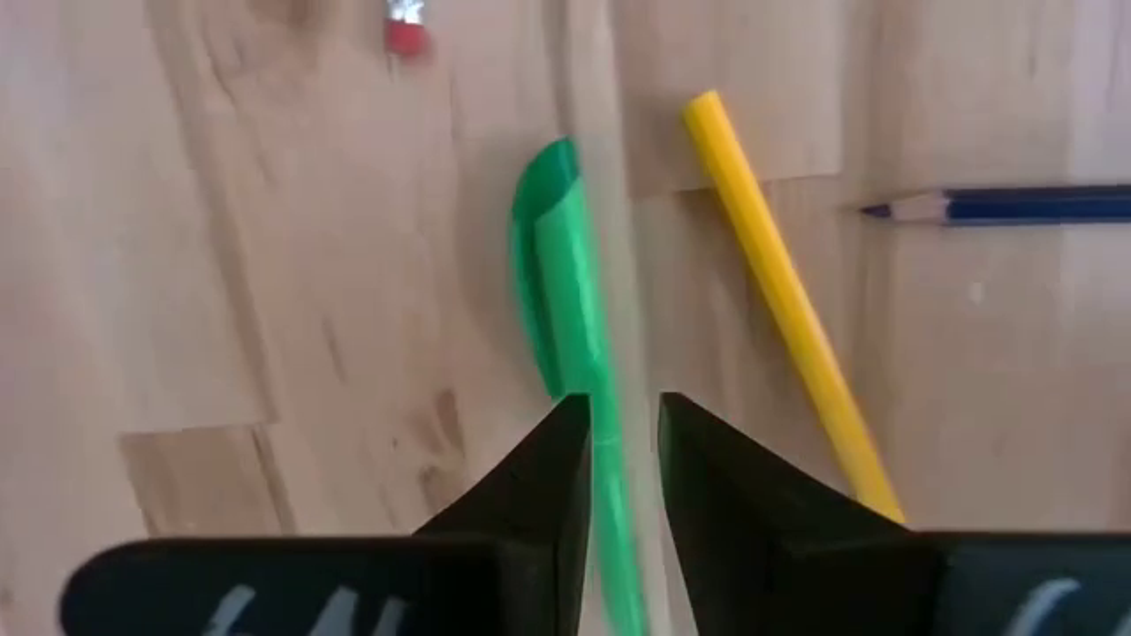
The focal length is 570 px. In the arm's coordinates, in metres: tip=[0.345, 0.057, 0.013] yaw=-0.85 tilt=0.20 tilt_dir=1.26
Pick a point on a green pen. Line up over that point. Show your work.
Green pen: at (552, 235)
Going straight down, the gripper lands at: (632, 384)
Gap right in the image ~ -0.017 m
Gap up in the image ~ 0.034 m
Image right, in the arm's axes = (cos(yaw), sin(yaw)) = (cos(-0.85), sin(-0.85)) = (0.660, -0.751)
Image up, in the arm's axes = (-sin(yaw), cos(yaw)) = (0.751, 0.660)
Move = gap right * image right + gap up * image up = -0.017 * (0.660, -0.751) + 0.034 * (0.751, 0.660) = (0.014, 0.035) m
Goal = tip + move = (0.345, 0.057) + (0.014, 0.035) = (0.359, 0.092) m
Length of the move = sqrt(0.014**2 + 0.035**2) = 0.038 m
Lined up before the move (within 0.02 m)? 0.038 >= 0.02, so no
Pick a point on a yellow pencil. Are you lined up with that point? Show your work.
Yellow pencil: at (709, 122)
Going straight down, the gripper lands at: (632, 384)
Gap right in the image ~ 0.013 m
Gap up in the image ~ 0.056 m
Image right, in the arm's axes = (cos(yaw), sin(yaw)) = (cos(-0.85), sin(-0.85)) = (0.660, -0.751)
Image up, in the arm's axes = (-sin(yaw), cos(yaw)) = (0.751, 0.660)
Move = gap right * image right + gap up * image up = 0.013 * (0.660, -0.751) + 0.056 * (0.751, 0.660) = (0.051, 0.027) m
Goal = tip + move = (0.345, 0.057) + (0.051, 0.027) = (0.396, 0.084) m
Length of the move = sqrt(0.051**2 + 0.027**2) = 0.058 m
Lined up (within 0.02 m)? 0.058 >= 0.02, so no
